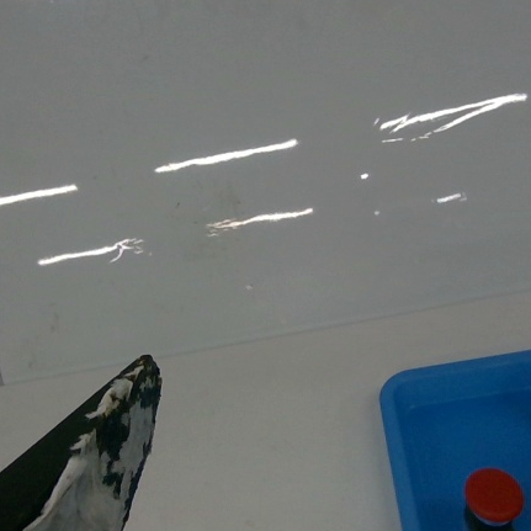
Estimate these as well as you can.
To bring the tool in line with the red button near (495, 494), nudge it right.
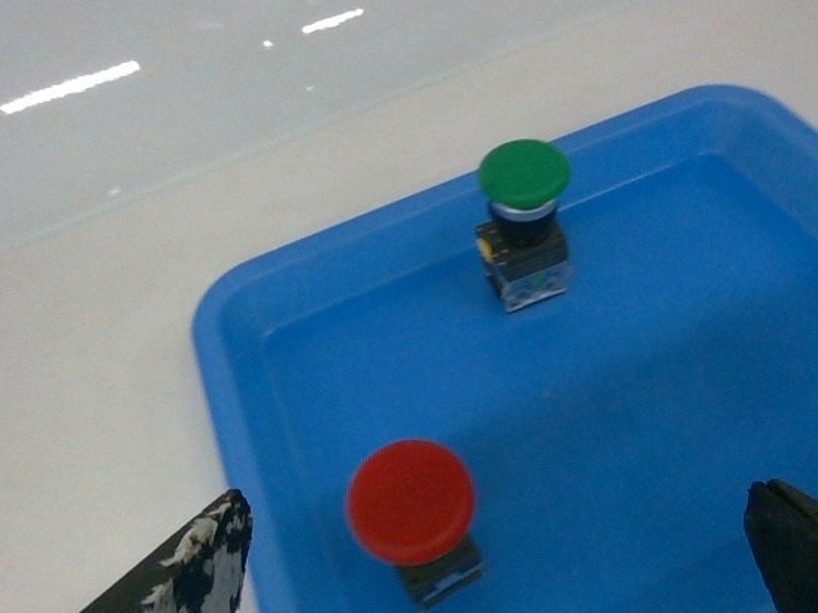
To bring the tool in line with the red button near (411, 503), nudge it left.
